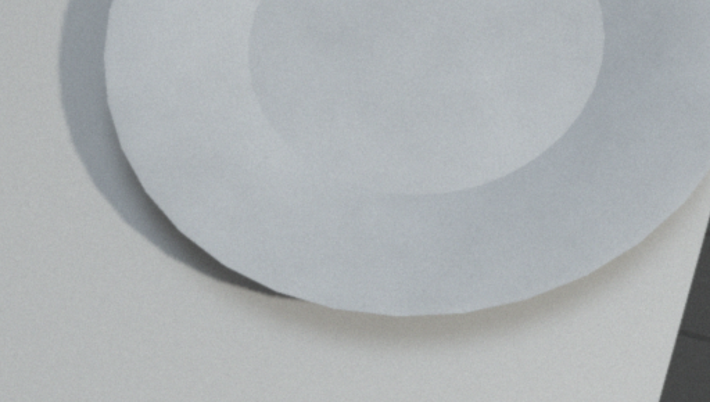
In the actual world, pixel (687,370) is how far from the plate at (426,89)? Use cm. Number only.
12.1
Find the distance between pixel (649,17) and the camera. Use cm. Number only.
32.7
Please tell me the depth of the plate at (426,89) as seen from the camera. Use cm. Number only.
33.2
Identify the one closer to the camera: pixel (577,11) or pixel (465,300).
pixel (465,300)
I want to know how far pixel (397,167) is from the camera. Use cm. Number only.
32.1
What's the distance to pixel (687,370) from the camera position? Use cm. Number only.
28.4
quick q: pixel (409,304) under 20 cm from the cam? Answer yes or no.
no
